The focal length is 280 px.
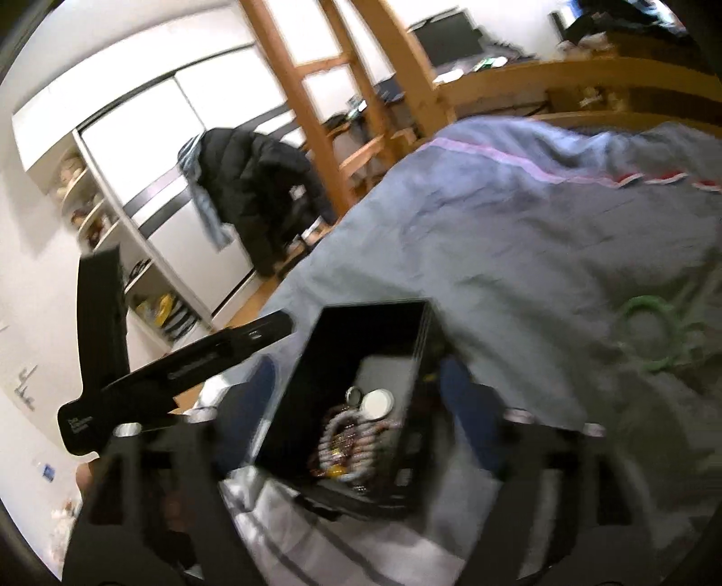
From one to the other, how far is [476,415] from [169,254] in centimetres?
208.8

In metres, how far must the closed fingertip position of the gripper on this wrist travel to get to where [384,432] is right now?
0.14

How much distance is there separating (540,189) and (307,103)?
1.565 ft

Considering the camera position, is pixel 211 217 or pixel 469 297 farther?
pixel 211 217

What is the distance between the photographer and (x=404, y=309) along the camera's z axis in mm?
241

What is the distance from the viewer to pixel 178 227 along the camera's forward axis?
1637mm

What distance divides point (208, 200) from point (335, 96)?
150.8cm

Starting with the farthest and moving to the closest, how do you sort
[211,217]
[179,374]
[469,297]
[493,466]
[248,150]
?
[211,217]
[248,150]
[469,297]
[179,374]
[493,466]

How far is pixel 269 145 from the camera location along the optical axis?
103.8cm

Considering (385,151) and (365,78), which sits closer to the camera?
(365,78)

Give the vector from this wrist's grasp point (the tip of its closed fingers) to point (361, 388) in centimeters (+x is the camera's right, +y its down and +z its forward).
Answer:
(-0.2, 6.4, 14.8)

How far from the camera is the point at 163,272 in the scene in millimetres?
1592

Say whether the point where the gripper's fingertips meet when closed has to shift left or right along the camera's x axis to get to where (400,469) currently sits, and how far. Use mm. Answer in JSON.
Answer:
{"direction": "right", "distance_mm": 25}

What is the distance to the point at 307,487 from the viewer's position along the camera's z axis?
0.19m

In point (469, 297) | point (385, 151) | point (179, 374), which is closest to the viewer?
point (179, 374)

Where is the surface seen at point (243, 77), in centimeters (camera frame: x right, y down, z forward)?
(-105.7, -191.9, 177.6)

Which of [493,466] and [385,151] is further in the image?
[385,151]

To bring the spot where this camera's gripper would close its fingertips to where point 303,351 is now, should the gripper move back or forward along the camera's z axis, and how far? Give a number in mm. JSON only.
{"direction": "forward", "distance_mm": 127}

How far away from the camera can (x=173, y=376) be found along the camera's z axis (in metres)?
0.11

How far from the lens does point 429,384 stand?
0.21 m

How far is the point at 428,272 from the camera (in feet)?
1.06

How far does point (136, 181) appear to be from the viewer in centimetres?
135.1

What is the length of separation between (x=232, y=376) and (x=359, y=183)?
238.1 cm

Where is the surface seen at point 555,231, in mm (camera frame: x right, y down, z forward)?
(237, -74, 276)

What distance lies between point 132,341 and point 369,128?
7.765 feet

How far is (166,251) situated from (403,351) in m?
1.96

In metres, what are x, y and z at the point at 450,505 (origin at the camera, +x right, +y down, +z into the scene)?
(0.065, 0.157, 0.153)
